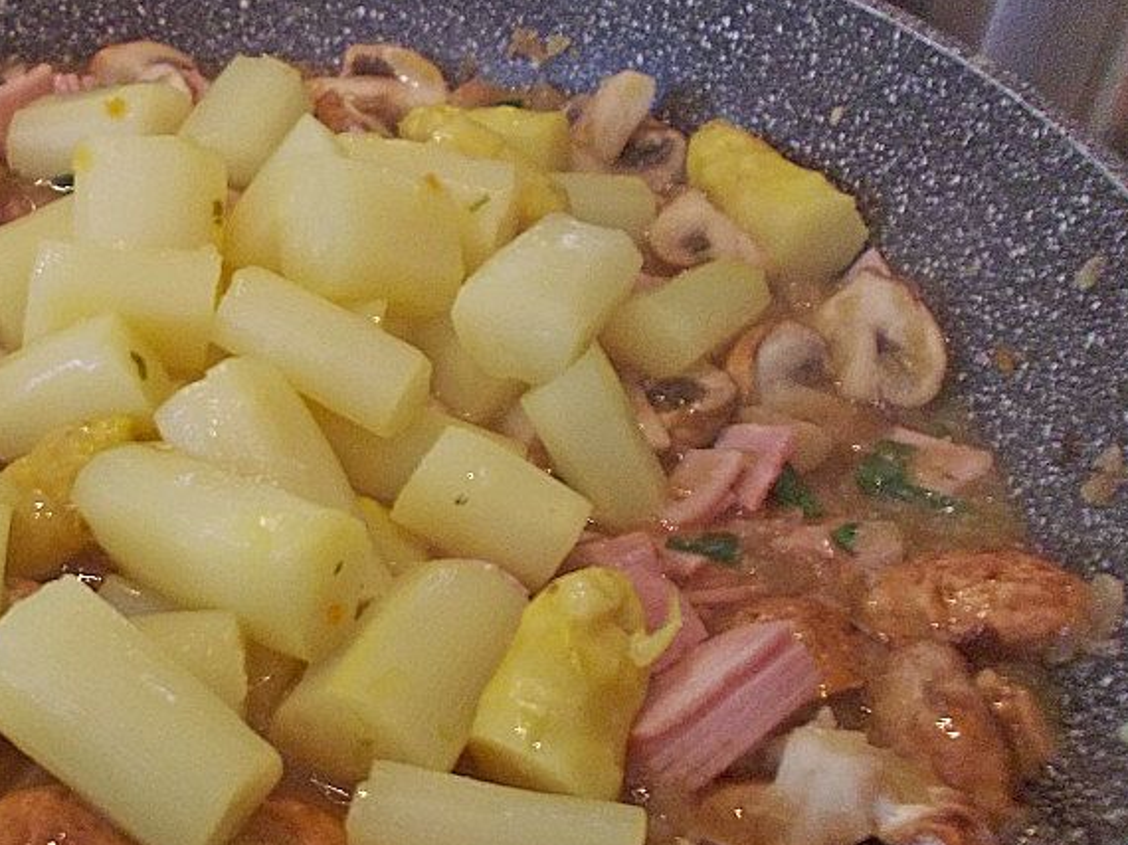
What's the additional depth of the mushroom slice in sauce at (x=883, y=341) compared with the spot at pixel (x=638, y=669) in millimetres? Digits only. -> 72
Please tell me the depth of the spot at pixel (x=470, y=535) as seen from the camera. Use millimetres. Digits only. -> 343
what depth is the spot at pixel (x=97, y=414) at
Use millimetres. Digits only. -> 347
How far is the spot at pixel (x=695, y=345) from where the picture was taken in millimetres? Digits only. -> 384
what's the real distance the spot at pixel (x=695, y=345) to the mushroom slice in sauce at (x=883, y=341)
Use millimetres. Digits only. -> 36
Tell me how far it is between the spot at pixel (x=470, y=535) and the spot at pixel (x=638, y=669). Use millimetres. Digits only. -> 38
